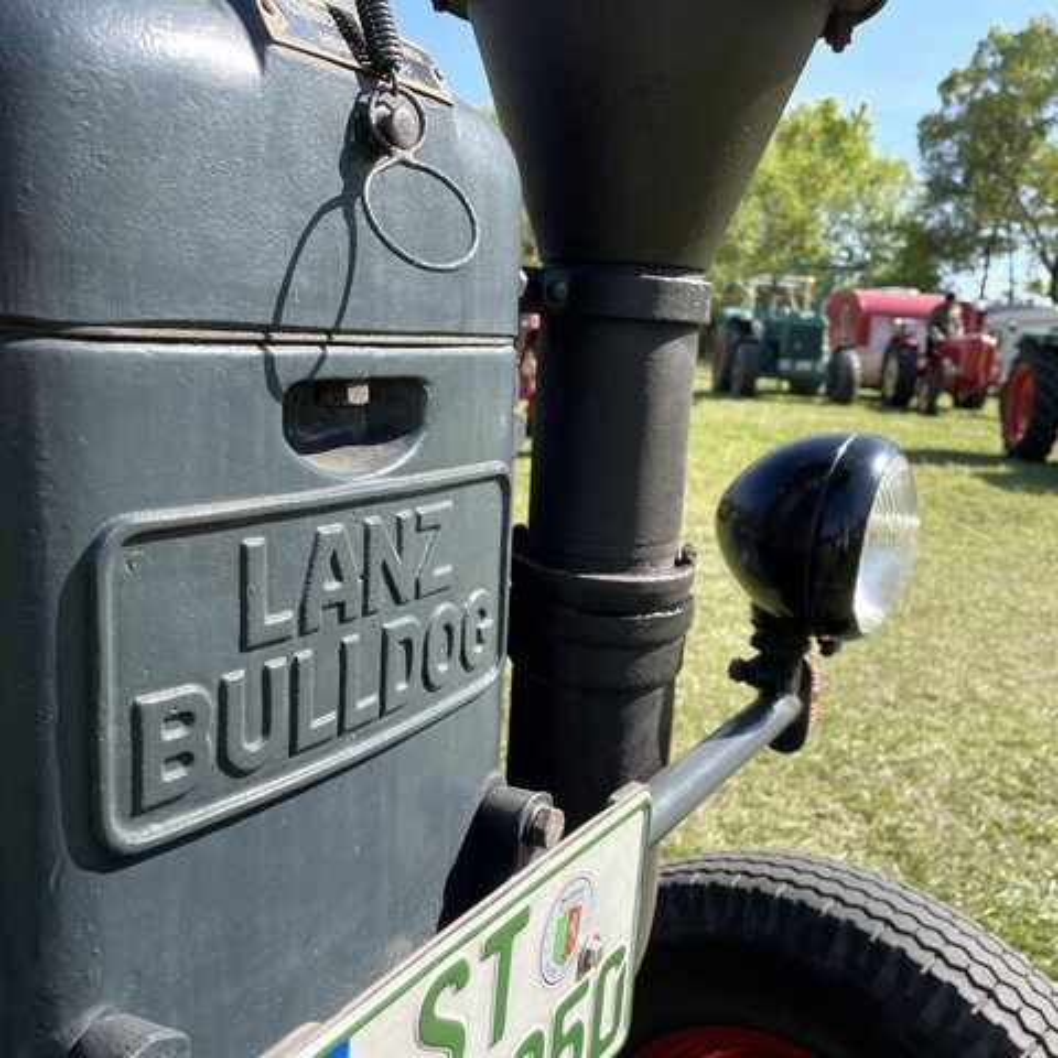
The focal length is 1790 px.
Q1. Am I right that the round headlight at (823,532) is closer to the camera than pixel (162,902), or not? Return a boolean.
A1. False

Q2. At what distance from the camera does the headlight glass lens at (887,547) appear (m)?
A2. 1.521 m

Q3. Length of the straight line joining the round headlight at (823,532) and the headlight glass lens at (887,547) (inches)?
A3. 2.7 in

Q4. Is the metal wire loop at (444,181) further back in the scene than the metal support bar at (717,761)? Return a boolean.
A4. False

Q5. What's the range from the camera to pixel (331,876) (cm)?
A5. 112.8 cm

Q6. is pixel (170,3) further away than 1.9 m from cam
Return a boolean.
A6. False

